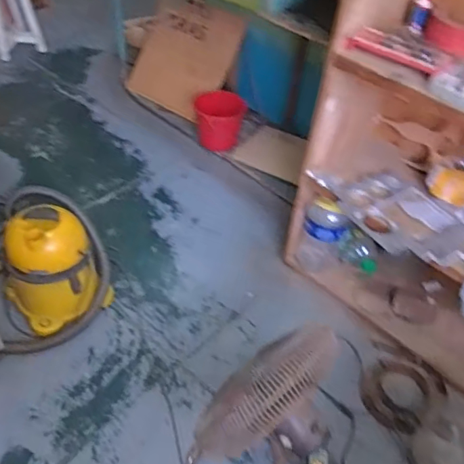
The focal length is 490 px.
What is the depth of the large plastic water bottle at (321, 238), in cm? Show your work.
Edge pixels: (328, 198), (311, 271)
Physical size ≈ 30.3 cm
Size in the image = sqrt((328 - 311)^2 + (271 - 198)^2) = 75 px
Depth = focal length * physical size / size in the image = 490 * 30.3 / 75 = 198.0 cm
